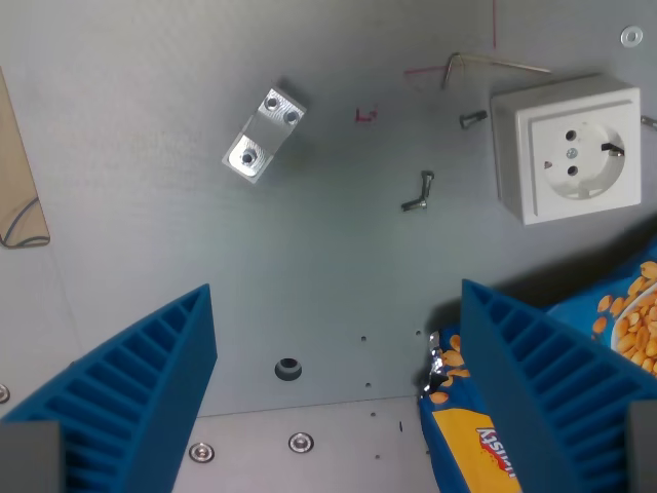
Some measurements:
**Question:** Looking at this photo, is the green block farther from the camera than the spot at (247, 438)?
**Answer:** not found

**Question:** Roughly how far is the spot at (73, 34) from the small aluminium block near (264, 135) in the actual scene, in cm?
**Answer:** 11.5

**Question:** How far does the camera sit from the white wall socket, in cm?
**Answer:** 33.3

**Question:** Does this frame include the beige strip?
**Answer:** yes

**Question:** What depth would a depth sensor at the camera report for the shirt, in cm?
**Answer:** can't see any shirt

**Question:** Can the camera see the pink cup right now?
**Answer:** no

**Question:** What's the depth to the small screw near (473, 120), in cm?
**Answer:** 36.0

